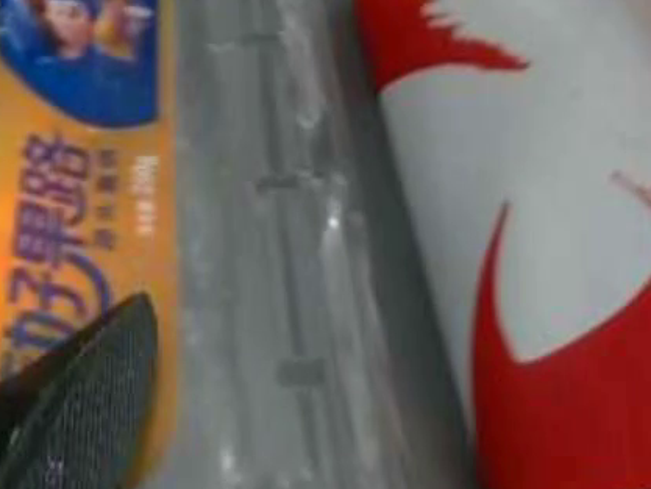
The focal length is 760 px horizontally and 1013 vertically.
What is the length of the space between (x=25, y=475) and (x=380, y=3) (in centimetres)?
35.2

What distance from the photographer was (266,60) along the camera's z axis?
1.082ft

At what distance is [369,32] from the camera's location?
0.418m

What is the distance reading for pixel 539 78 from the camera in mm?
317

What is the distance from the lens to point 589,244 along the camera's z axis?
0.289 m

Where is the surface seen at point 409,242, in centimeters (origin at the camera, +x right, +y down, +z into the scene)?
(4.0, -0.1, 35.9)

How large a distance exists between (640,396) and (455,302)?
0.090 metres

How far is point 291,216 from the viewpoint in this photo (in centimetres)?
29.2

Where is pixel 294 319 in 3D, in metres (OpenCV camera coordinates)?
(-0.010, 0.019, 0.265)

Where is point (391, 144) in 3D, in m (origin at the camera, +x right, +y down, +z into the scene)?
(0.034, -0.039, 0.389)

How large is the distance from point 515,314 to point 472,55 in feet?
0.326

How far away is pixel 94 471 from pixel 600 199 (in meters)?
0.232

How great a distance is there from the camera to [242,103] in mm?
300

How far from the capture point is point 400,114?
384 millimetres

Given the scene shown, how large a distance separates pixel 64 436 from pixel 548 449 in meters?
0.229

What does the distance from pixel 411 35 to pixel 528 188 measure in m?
0.108

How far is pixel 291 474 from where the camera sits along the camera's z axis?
231mm

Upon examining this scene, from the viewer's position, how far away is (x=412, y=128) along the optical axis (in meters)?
0.373
